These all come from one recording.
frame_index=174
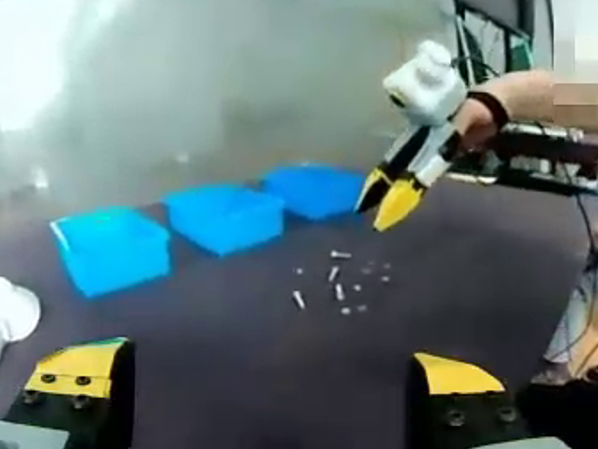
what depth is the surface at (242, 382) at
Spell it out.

Twenty-five centimetres

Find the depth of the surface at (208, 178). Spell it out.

Eighty-one centimetres

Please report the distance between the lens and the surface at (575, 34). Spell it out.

Two hundred twenty-five centimetres

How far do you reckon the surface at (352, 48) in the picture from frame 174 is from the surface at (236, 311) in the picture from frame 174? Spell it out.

Ninety centimetres

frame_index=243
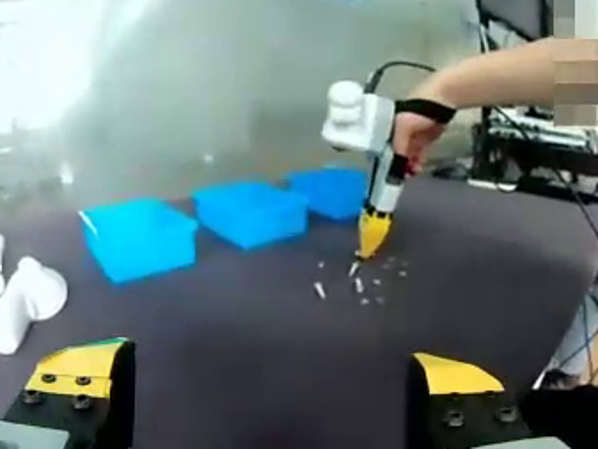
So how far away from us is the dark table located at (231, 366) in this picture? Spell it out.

Twenty-six centimetres

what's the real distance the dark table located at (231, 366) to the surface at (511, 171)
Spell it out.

Eighty-four centimetres

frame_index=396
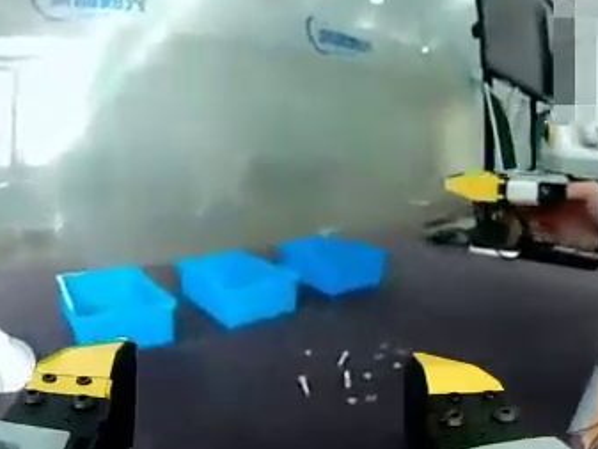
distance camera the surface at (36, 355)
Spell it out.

Thirty-two centimetres

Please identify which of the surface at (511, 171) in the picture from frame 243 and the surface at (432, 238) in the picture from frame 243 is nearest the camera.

The surface at (432, 238) in the picture from frame 243

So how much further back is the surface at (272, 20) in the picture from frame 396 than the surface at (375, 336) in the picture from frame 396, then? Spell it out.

Thirty-five centimetres

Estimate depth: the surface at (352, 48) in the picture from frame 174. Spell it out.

One hundred centimetres

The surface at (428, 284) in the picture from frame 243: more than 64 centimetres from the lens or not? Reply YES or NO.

NO

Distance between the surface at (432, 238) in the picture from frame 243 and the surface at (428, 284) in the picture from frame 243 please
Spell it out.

Fifteen centimetres

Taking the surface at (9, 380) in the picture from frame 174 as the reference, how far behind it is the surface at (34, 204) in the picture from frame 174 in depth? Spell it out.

Thirty-six centimetres

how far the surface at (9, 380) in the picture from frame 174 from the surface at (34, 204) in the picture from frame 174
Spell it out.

Forty-seven centimetres

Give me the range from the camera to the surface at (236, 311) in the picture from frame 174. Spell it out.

Thirty-five centimetres

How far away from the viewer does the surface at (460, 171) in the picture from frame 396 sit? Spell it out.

One hundred thirty-five centimetres

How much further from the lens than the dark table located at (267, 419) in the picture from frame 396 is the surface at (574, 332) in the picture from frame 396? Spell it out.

Ten centimetres

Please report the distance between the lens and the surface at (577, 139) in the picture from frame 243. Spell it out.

Seventy-three centimetres

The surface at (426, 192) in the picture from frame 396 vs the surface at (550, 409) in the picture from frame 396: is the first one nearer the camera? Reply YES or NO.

NO

